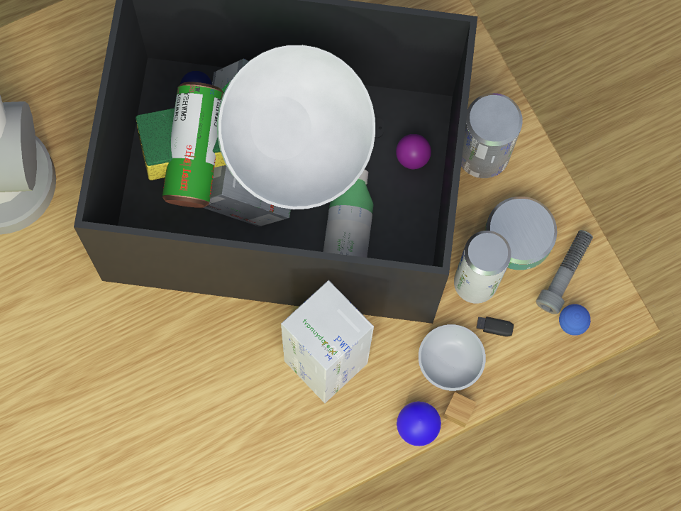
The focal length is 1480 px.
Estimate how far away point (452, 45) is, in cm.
170.3
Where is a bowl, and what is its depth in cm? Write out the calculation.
Pixel: (452, 357)
Opposite edges: (418, 357), (485, 357)
Apparent size = 485 - 418 = 67 px
Real size: about 7.8 cm
Depth = focal length * real size / apparent size = 1480 * 7.8 / 67 = 172.3 cm
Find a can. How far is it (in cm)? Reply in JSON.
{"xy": [490, 135], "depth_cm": 170.5}
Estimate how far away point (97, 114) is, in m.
1.598
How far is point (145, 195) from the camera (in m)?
1.802
